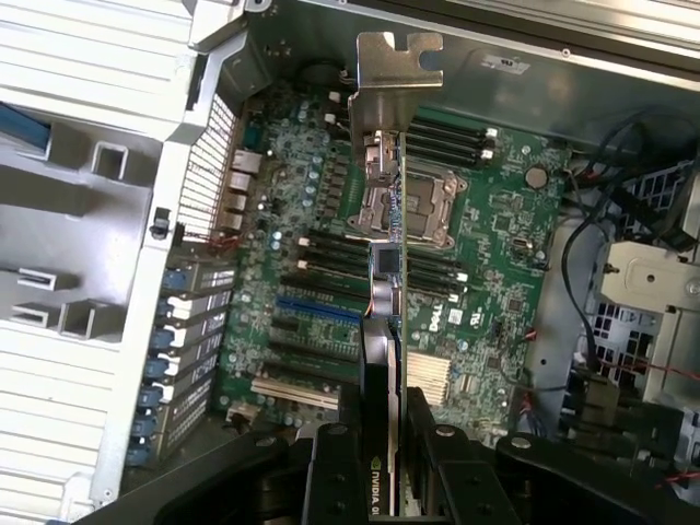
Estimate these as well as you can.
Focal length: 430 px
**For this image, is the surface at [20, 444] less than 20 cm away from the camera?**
no

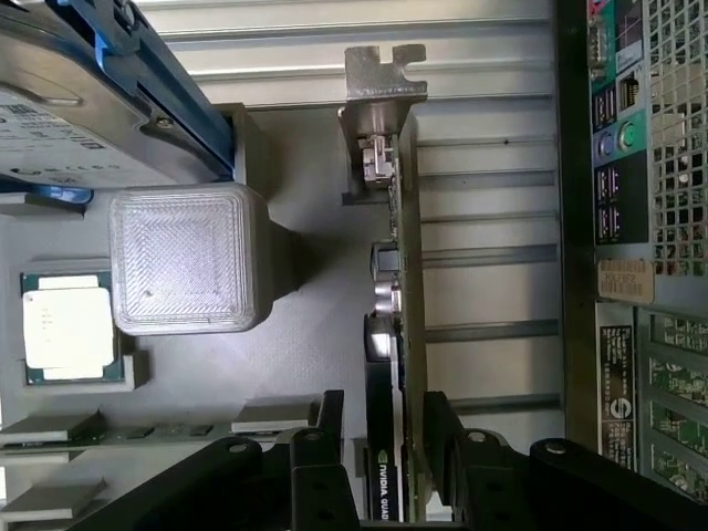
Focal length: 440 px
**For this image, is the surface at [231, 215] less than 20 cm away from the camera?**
yes

